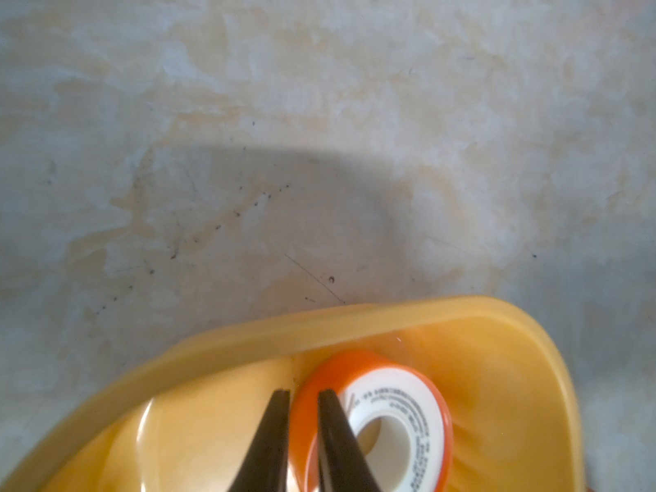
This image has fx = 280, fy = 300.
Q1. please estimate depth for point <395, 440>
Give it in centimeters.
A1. 10.2

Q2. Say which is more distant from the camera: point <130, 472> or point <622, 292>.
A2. point <622, 292>

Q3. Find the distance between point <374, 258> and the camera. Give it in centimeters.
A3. 14.7

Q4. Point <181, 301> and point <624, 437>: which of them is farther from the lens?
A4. point <624, 437>

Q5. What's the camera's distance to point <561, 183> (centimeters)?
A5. 21.3

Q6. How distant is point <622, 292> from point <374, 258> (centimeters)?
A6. 23.4

